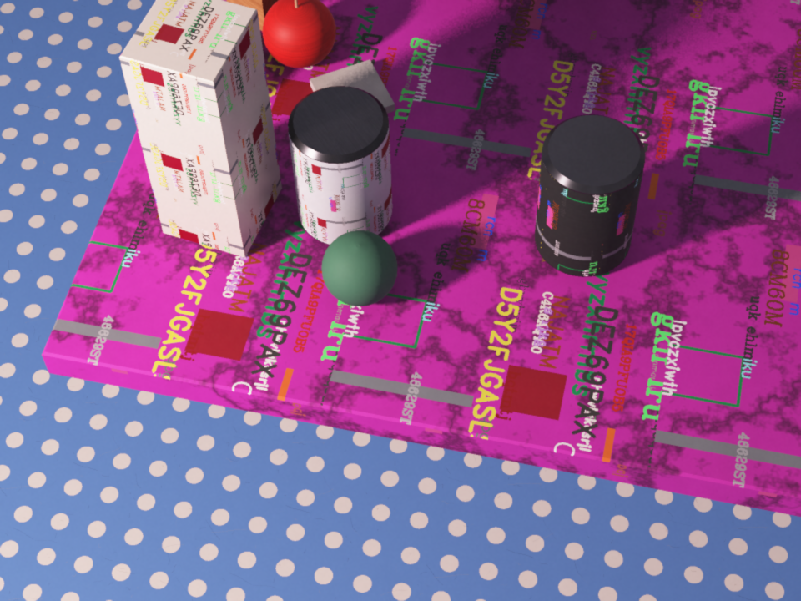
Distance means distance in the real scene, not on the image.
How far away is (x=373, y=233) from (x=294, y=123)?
0.100 meters

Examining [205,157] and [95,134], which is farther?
[95,134]

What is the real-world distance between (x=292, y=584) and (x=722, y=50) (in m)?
0.964

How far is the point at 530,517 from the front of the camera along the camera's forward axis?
6.546 ft

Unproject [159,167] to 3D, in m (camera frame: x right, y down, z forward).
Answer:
(-0.177, -0.098, 1.123)

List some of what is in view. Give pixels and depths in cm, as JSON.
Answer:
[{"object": "ball", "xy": [359, 268], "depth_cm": 111.2}]

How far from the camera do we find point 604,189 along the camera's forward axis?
107.6cm

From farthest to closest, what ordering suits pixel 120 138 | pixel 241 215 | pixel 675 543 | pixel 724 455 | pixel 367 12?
pixel 120 138 > pixel 675 543 > pixel 367 12 > pixel 241 215 > pixel 724 455

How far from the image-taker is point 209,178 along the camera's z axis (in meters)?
1.111

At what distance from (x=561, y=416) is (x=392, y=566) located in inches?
35.82

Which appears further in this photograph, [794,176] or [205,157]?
[794,176]

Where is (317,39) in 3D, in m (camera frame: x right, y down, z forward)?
(-0.068, -0.214, 1.254)

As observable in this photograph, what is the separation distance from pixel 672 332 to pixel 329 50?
1.237 ft

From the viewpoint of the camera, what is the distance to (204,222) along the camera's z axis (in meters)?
1.162

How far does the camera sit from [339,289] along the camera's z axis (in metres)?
1.122

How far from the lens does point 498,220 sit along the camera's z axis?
1198mm

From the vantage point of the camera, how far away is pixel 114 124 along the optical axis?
94.07 inches

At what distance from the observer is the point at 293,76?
4.224 ft
